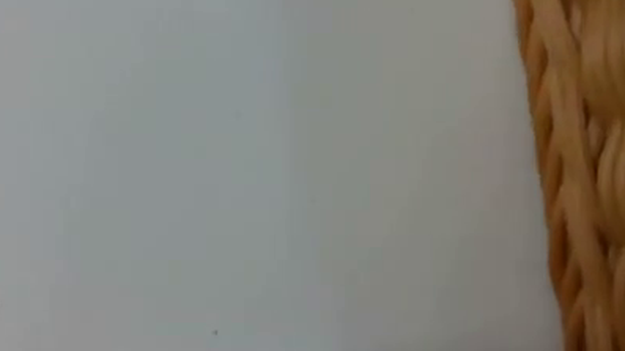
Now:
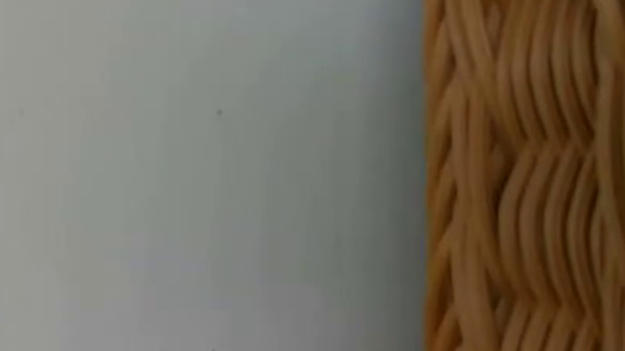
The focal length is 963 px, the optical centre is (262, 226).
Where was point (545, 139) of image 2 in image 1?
moved
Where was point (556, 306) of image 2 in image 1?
moved
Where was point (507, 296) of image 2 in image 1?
moved
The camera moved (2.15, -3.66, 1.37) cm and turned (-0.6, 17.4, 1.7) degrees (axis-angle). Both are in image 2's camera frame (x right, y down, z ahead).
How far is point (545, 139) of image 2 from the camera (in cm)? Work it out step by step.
In image 1: it moved, so can't triangulate
Depth ≈ 12.0 cm
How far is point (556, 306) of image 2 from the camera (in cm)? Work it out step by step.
In image 1: it moved, so can't triangulate
Depth ≈ 11.8 cm
